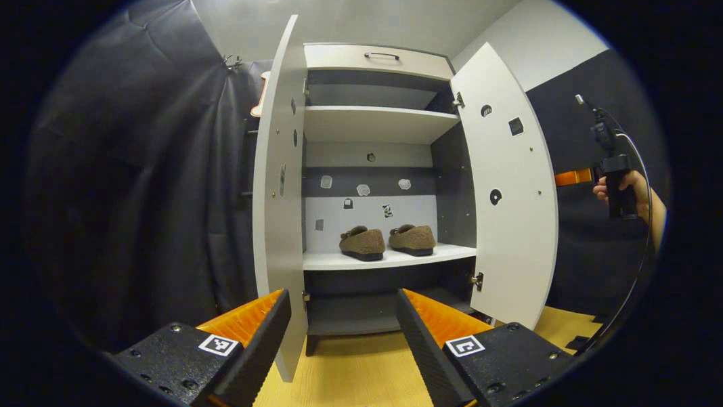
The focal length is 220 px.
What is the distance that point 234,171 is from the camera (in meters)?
0.780

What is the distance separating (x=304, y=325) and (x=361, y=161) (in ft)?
2.095

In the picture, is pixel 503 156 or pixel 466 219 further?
pixel 466 219

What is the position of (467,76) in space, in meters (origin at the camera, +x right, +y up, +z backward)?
(0.336, 0.432, -0.495)

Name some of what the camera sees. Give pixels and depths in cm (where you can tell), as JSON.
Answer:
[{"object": "cable", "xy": [640, 269]}, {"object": "white shoe cabinet", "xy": [379, 123], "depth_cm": 65.9}]

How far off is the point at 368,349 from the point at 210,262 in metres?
0.659

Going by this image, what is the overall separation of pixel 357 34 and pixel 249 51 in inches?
38.30

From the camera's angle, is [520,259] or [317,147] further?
[317,147]

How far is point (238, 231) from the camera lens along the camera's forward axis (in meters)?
0.769

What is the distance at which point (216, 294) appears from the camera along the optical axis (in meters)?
0.641

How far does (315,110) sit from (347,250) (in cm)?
45.9

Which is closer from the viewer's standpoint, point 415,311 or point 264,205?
point 415,311

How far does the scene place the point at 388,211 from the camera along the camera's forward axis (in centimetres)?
79.5

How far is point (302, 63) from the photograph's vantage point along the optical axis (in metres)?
0.450

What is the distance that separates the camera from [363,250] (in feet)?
1.672

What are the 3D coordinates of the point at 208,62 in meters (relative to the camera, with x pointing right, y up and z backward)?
(-0.669, 0.722, -0.578)

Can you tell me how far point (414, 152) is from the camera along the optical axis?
2.725 ft

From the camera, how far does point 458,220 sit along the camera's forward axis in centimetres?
65.9
